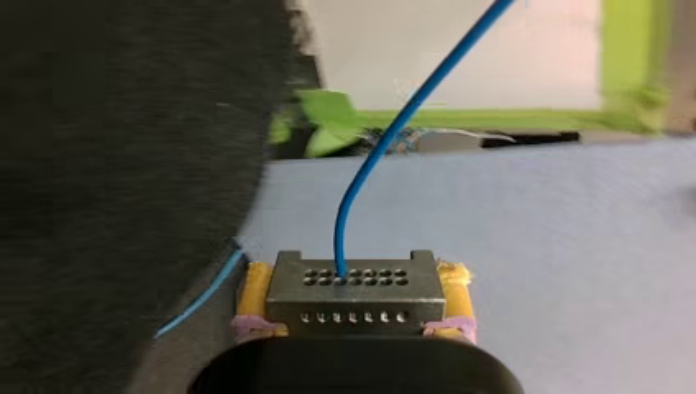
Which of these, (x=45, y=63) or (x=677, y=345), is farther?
(x=677, y=345)

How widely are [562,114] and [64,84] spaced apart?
1.260 feet

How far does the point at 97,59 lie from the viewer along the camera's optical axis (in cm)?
31.6

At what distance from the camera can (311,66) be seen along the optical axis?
1.686 ft

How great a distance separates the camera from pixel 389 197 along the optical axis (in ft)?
1.78

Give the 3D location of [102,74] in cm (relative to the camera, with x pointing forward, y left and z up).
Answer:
(31.6, 15.7, 8.7)

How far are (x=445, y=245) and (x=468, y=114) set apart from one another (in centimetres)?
16.7

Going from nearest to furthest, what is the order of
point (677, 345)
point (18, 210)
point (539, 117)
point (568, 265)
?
point (18, 210)
point (539, 117)
point (568, 265)
point (677, 345)

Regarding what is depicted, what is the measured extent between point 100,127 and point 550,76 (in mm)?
340

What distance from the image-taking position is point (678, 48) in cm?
35.1

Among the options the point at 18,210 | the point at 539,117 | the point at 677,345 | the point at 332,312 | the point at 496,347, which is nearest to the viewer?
the point at 332,312

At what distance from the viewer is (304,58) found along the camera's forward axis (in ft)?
1.67

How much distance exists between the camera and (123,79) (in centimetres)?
32.6

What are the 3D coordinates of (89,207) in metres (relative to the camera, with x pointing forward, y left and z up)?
(0.310, 0.163, 0.002)

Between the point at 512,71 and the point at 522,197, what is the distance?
0.433 feet

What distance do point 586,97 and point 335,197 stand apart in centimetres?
27.7

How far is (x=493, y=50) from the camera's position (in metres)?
0.41

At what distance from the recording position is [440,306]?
0.11 metres

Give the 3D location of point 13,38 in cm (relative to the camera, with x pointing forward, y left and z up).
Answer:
(28.5, 19.4, 9.9)

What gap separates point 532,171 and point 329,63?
225 mm

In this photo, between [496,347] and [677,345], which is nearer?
[677,345]

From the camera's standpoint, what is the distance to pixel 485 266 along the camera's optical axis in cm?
58.0

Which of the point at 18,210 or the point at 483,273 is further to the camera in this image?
the point at 483,273
